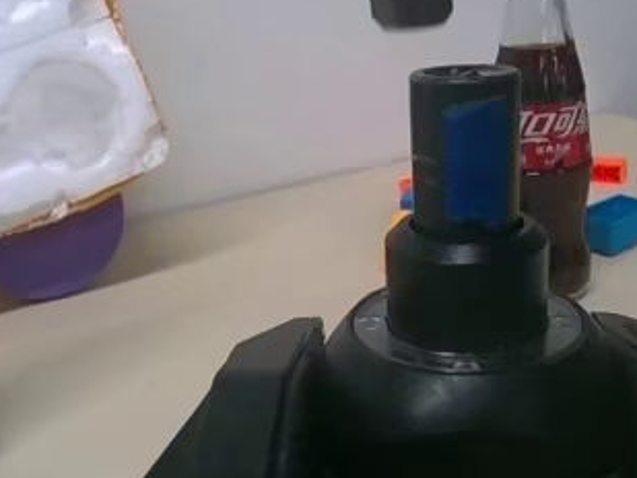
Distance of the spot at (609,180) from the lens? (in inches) 23.6 in
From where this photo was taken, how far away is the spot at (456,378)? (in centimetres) 7.7 cm
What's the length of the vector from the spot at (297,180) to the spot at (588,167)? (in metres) 0.310 m
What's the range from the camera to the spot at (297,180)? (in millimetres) 675 mm
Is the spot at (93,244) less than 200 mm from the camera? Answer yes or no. no
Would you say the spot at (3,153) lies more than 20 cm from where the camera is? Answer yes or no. yes
